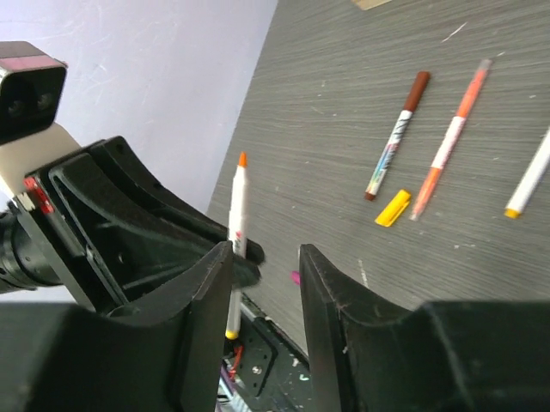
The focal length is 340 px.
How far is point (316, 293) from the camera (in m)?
0.10
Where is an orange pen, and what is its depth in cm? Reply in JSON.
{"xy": [457, 124], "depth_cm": 29.8}
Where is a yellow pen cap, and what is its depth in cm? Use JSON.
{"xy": [400, 202], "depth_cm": 32.6}
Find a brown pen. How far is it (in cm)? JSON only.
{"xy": [423, 77], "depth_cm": 33.7}
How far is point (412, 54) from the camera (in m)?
0.37
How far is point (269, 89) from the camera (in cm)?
61.2
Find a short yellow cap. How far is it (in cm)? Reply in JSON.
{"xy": [510, 214], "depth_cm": 24.8}
